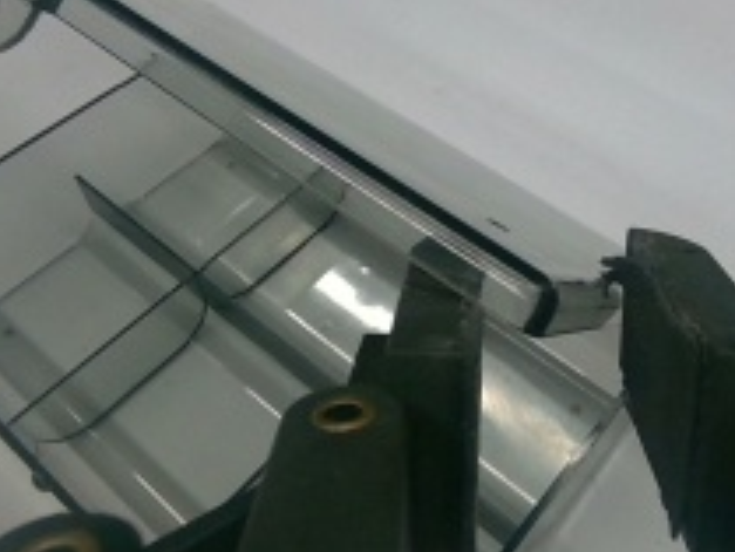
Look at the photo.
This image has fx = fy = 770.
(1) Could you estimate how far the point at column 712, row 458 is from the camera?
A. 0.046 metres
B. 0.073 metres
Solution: B
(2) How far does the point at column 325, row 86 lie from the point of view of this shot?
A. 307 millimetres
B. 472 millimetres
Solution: A
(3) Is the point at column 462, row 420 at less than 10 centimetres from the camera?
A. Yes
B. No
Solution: A
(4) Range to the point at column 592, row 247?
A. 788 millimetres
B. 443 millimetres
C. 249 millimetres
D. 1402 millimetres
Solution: C
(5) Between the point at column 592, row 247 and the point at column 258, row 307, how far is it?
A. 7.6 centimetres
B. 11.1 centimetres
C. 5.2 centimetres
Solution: B
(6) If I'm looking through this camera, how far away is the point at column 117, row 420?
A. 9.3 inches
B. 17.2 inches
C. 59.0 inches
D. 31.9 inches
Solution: A
